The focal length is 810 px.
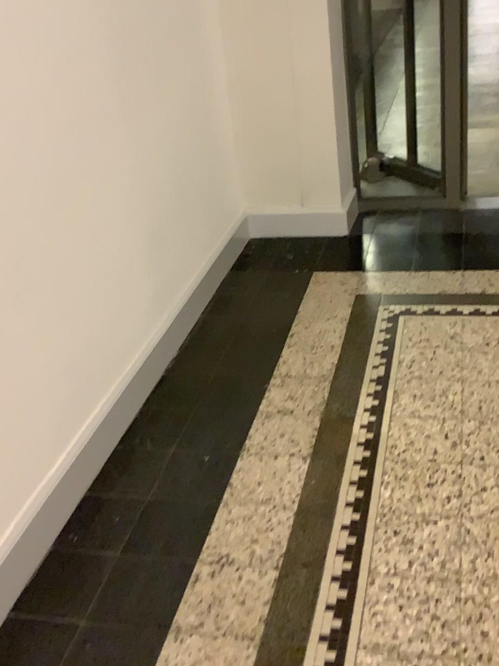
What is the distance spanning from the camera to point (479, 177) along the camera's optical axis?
4.14 metres

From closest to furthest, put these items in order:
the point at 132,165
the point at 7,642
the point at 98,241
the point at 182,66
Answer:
the point at 7,642, the point at 98,241, the point at 132,165, the point at 182,66

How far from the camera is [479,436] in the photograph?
223 centimetres

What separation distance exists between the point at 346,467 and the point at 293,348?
0.66 meters

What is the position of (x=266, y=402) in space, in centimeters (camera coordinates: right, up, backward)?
(5, -21, -250)

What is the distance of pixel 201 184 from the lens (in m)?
3.20

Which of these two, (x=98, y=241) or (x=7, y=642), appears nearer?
(x=7, y=642)

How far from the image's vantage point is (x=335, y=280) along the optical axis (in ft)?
10.5

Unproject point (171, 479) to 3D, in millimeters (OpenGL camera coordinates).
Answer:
(-210, -391, -2231)

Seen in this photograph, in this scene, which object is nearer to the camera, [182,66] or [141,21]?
[141,21]

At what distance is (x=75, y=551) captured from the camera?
2031mm

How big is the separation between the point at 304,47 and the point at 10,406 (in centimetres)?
206

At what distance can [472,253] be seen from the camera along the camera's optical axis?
3.36 metres

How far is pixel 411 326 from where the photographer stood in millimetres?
2826

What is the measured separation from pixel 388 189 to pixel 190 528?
224cm

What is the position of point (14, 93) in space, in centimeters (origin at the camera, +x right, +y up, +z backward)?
(-55, 56, -187)

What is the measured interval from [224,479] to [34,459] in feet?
1.63

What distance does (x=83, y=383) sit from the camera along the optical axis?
7.48 feet

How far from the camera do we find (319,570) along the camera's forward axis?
187cm

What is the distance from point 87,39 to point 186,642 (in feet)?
5.11

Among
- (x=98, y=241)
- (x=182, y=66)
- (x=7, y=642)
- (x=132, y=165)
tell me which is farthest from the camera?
(x=182, y=66)

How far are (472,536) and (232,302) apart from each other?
58.3 inches
